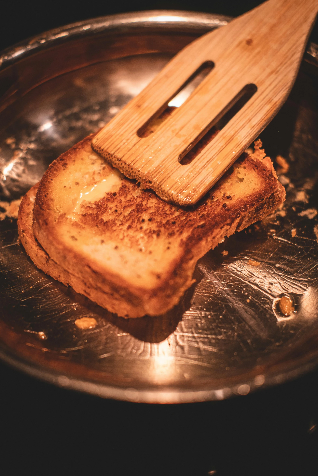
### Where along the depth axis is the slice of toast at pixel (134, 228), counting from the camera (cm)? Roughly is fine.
19 centimetres

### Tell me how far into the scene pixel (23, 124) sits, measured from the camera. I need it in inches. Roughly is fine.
10 inches

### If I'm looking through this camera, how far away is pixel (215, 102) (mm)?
215 millimetres

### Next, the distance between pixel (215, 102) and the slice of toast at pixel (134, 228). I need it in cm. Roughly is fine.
8 centimetres

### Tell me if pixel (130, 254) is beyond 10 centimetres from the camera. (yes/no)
Yes

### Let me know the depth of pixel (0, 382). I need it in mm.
189 millimetres

